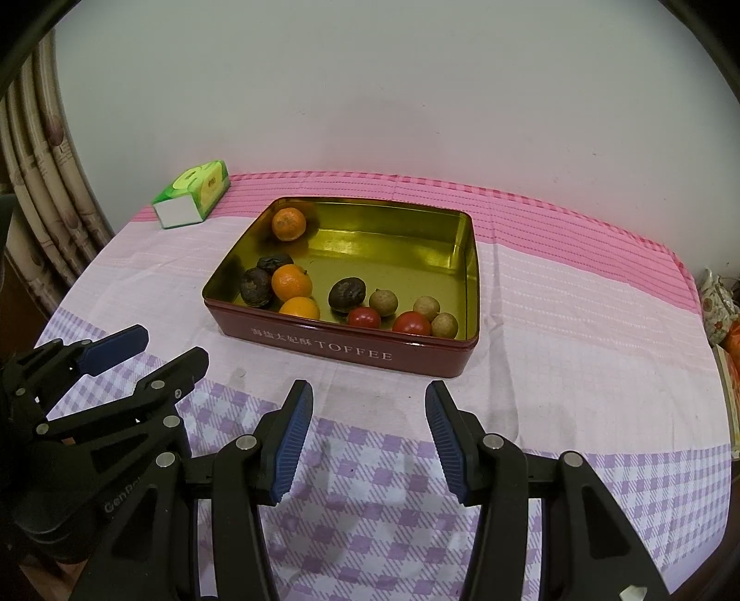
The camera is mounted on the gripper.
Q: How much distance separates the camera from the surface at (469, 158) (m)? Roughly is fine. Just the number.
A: 0.39
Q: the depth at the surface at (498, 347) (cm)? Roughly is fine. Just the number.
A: 24
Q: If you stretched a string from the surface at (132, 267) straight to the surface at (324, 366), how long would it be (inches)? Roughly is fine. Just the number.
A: 15
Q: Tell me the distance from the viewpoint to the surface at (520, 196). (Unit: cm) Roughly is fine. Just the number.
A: 41
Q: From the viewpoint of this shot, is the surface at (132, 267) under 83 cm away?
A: yes
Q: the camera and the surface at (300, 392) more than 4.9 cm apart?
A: yes
